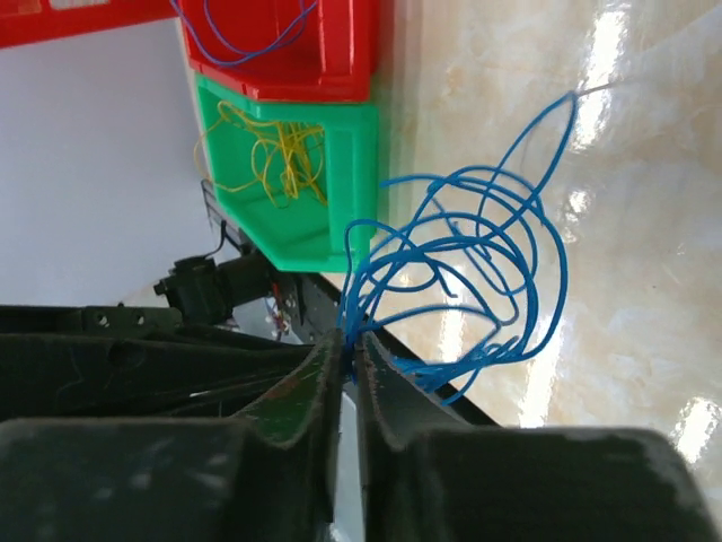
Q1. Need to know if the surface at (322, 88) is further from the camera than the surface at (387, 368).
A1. yes

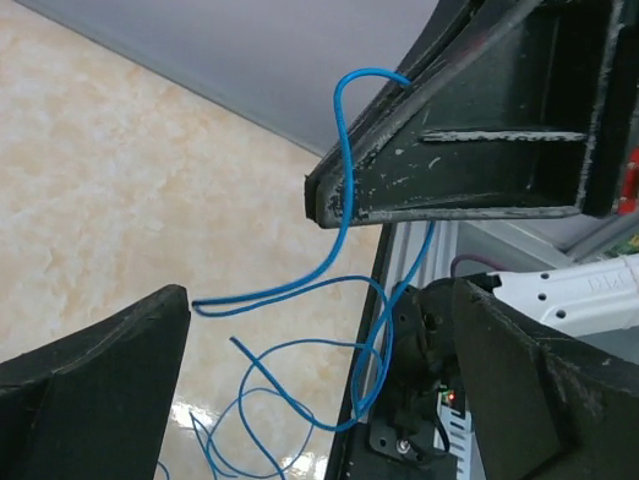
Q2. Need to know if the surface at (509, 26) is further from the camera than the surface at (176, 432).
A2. no

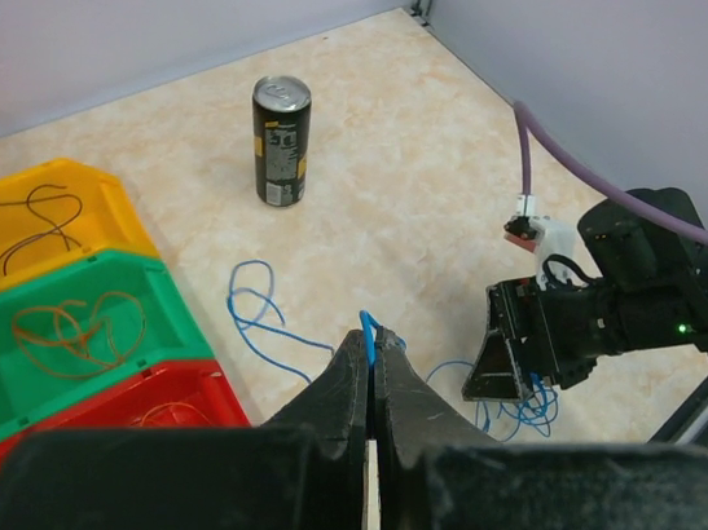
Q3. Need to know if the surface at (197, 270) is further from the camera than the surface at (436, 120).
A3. no

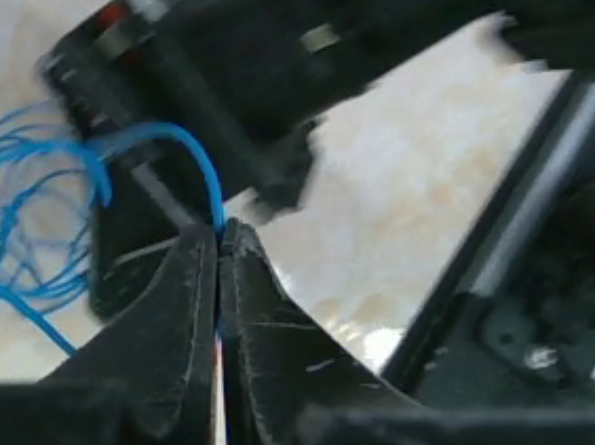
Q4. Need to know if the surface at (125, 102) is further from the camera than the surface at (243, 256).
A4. yes

